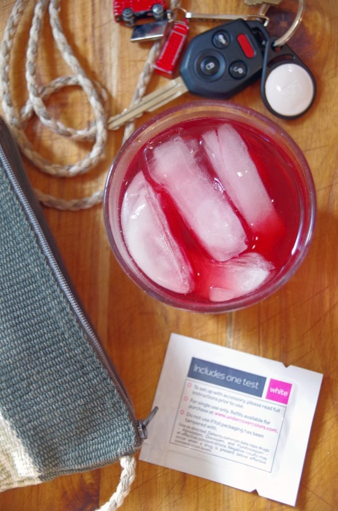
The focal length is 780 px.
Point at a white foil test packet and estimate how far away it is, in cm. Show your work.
Pixel: (233, 418)
Edges: (157, 385), (304, 448)
Apparent size = √((304 - 157)² + (448 - 385)²) = 160 px
Actual size ≈ 8.3 cm
Distance from the camera = focal length × actual size / apparent size = 780 × 8.3 / 160 = 40.5 cm
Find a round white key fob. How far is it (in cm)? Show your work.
Pixel: (286, 82)
Edges: (273, 38), (296, 117)
Apparent size = √((296 - 273)² + (117 - 38)²) = 82 px
Actual size ≈ 4.2 cm
Distance from the camera = focal length × actual size / apparent size = 780 × 4.2 / 82 = 40.0 cm
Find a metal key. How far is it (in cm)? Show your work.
Pixel: (209, 68)
Edges: (109, 127), (266, 33)
Apparent size = √((266 - 109)² + (127 - 33)²) = 183 px
Actual size ≈ 9.5 cm
Distance from the camera = focal length × actual size / apparent size = 780 × 9.5 / 183 = 40.5 cm
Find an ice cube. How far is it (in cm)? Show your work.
Pixel: (196, 197)
Edges: (161, 143), (235, 254)
Apparent size = √((235 - 161)² + (254 - 143)²) = 133 px
Actual size ≈ 6.5 cm
Distance from the camera = focal length × actual size / apparent size = 780 × 6.5 / 133 = 38.1 cm
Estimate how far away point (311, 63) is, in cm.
41.0
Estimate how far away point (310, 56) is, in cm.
41.0
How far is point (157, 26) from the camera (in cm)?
41.0
